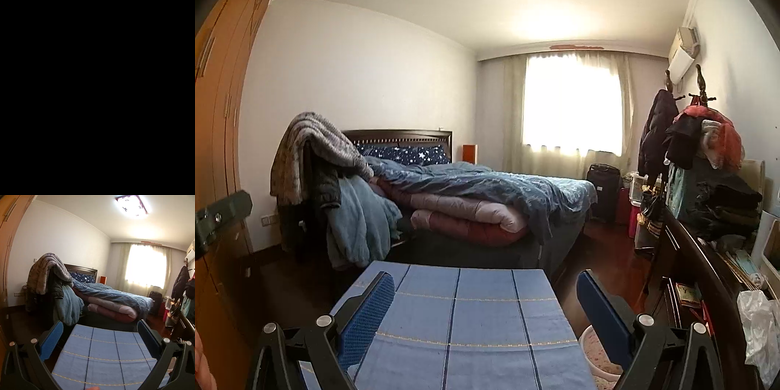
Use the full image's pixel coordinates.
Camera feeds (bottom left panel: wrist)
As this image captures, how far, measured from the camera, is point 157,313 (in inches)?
97.94

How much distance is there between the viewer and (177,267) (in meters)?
2.224

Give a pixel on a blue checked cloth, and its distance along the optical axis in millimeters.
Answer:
(104, 358), 394 millimeters

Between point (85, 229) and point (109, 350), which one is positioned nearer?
point (109, 350)

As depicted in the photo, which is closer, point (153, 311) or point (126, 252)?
point (153, 311)

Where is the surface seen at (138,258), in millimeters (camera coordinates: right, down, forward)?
(1550, -1318, 3083)

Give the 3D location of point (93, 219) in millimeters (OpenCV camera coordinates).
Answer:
(-133, -2253, 2217)

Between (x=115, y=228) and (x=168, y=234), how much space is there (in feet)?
5.948

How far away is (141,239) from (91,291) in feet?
10.510

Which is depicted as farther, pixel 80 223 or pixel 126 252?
pixel 126 252

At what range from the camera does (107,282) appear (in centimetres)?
391.1

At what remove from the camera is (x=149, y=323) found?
1974mm

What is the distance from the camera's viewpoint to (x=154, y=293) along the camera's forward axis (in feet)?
8.507

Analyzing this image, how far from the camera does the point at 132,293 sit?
330.4 centimetres

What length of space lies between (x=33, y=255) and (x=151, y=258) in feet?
11.849

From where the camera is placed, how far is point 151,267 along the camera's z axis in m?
2.833

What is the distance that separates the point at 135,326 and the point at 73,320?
0.600 meters

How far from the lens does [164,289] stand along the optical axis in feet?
8.441
